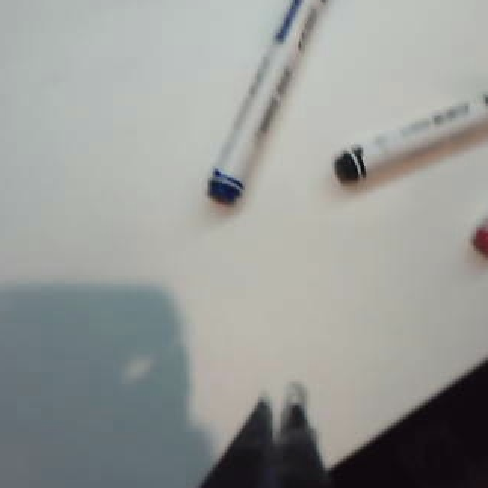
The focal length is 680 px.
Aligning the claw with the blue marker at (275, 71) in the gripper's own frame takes 2.5 centimeters to the left and 4.2 centimeters down.
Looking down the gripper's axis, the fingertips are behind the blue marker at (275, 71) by 23.5 centimeters.
